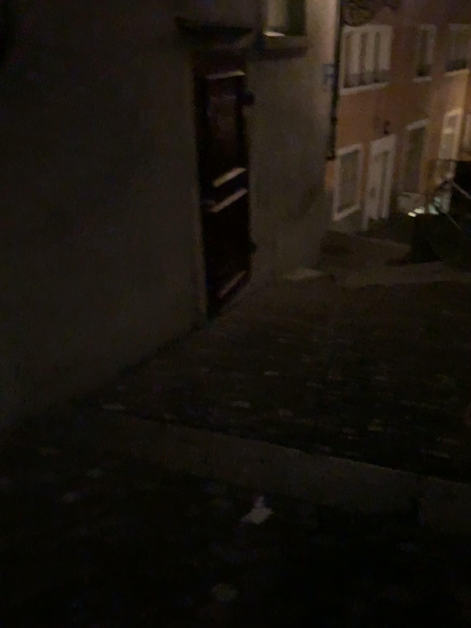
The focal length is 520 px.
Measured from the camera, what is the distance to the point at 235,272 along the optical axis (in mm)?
4660

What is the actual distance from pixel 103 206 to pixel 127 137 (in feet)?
1.40

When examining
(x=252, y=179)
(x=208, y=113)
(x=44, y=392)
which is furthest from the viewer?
(x=252, y=179)

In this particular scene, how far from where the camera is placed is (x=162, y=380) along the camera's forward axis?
10.2 ft

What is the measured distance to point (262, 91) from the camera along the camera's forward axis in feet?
15.2

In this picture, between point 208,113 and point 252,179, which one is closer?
point 208,113

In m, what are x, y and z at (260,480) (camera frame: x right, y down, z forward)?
(0.10, 0.69, 2.08)

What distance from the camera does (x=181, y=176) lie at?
3.53 meters

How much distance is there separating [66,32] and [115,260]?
1.14 m

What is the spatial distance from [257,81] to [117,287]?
99.6 inches

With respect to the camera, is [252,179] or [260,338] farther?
[252,179]

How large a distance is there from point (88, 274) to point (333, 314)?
100 inches

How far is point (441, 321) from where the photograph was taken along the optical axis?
438 centimetres

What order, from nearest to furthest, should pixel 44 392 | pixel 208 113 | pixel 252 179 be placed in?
pixel 44 392 → pixel 208 113 → pixel 252 179

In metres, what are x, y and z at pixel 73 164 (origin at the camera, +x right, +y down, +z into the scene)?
(-0.76, -0.68, 2.48)

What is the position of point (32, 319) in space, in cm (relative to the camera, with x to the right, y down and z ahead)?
(-91, 5, 237)

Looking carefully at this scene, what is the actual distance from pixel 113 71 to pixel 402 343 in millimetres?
2671

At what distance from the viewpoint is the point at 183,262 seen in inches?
149

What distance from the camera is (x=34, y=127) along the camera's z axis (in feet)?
7.23

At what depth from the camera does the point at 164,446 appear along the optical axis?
230 cm

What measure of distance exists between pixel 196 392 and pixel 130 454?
2.52ft

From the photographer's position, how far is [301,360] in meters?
3.52
